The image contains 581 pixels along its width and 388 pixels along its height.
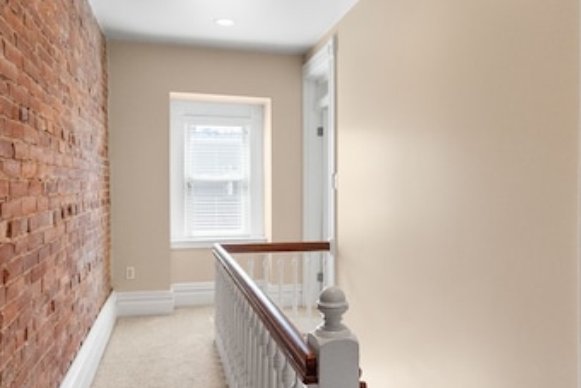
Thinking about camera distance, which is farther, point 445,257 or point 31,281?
point 445,257

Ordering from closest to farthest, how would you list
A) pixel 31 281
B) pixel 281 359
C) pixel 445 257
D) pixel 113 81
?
pixel 281 359 < pixel 31 281 < pixel 445 257 < pixel 113 81

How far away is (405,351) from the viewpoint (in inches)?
118

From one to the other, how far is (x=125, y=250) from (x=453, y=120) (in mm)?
3544

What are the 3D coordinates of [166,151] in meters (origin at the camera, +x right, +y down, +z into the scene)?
(-1.19, -0.42, 5.11)

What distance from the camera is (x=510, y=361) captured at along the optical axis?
81.3 inches

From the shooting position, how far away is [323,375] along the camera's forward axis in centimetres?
138

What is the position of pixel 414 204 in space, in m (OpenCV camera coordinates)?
(0.70, 0.05, 2.89)

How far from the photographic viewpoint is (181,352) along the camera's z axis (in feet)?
12.5

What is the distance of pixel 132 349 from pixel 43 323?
1.70 meters

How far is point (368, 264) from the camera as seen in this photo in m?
3.59

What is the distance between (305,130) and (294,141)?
151mm

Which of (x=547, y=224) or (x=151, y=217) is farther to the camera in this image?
(x=151, y=217)

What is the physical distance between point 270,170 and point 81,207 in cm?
239

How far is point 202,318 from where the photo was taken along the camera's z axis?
4.80 meters

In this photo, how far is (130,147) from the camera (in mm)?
5020

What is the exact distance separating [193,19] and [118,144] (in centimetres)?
146

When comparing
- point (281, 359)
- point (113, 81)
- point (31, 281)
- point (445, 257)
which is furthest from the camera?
point (113, 81)

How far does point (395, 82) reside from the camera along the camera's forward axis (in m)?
3.15

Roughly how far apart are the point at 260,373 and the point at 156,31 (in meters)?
3.48

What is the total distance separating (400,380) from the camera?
10.1ft

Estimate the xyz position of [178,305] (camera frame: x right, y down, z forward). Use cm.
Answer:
(-110, 109, 528)

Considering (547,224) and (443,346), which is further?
(443,346)
